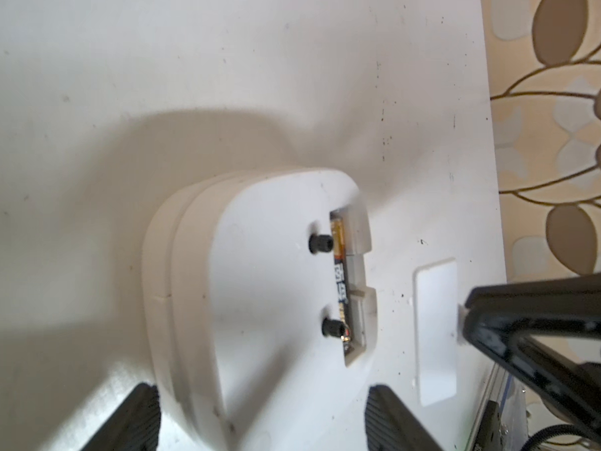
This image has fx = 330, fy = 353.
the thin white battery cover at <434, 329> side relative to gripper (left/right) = Right.
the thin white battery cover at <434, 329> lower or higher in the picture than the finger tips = Higher.
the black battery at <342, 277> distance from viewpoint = 14.5 centimeters.
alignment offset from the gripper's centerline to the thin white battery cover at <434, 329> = Right 15.0 centimeters, down 13.3 centimeters.
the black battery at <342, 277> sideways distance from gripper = Right 3.4 centimeters.
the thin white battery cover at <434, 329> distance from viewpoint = 29.6 centimeters.
